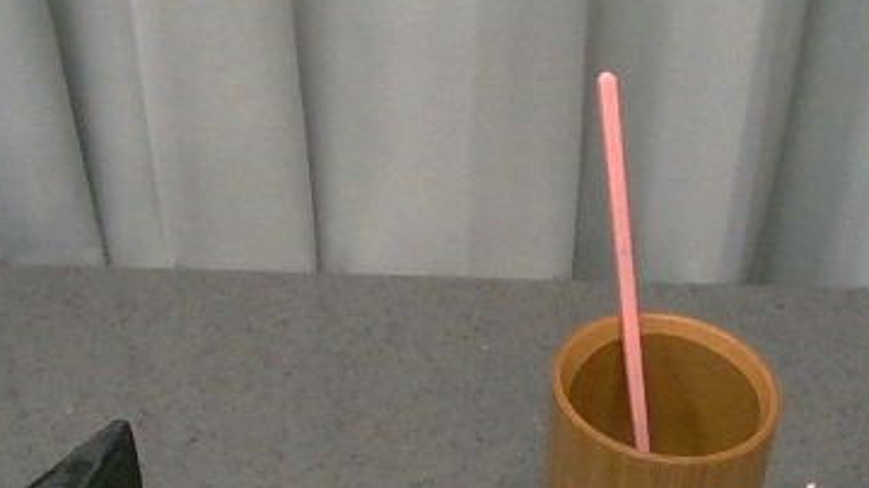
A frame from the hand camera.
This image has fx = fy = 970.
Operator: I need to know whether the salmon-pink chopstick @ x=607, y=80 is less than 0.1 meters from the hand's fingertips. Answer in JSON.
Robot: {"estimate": false}
